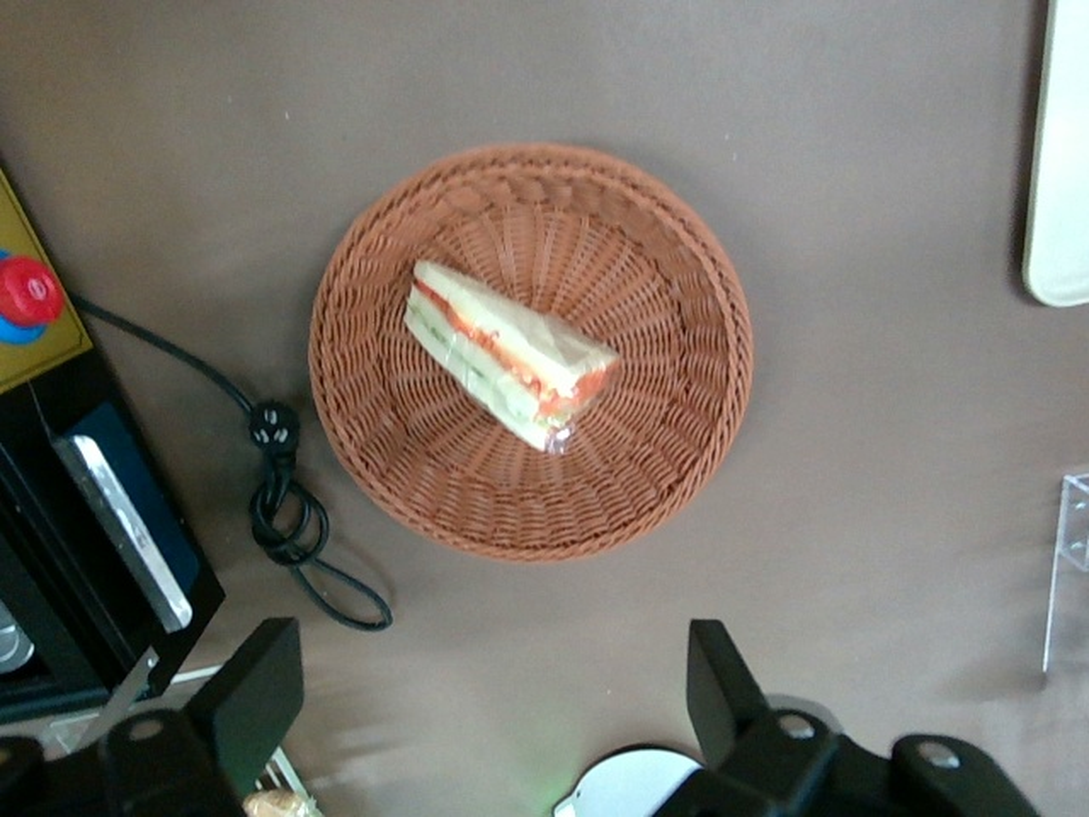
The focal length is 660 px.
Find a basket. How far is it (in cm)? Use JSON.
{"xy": [681, 443], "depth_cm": 48.3}
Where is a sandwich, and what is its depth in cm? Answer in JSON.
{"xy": [506, 353], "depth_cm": 38.6}
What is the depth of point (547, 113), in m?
0.422
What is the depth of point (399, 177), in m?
0.435
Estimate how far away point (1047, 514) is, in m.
0.556
